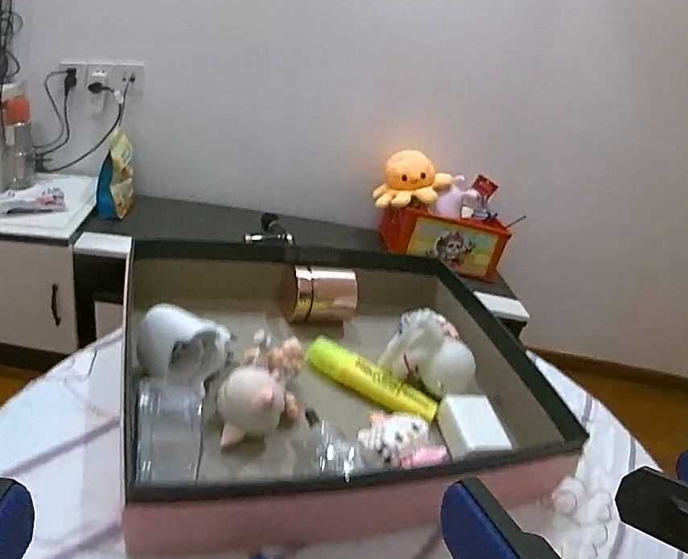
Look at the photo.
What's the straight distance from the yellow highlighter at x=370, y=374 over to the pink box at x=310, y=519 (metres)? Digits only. 0.140
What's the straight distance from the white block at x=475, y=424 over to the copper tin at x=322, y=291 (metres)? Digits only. 0.156
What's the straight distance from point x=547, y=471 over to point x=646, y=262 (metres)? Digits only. 1.820
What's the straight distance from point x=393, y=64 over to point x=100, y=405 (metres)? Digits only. 1.260
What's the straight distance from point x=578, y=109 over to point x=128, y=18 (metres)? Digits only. 1.349
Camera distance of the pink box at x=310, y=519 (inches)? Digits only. 8.6
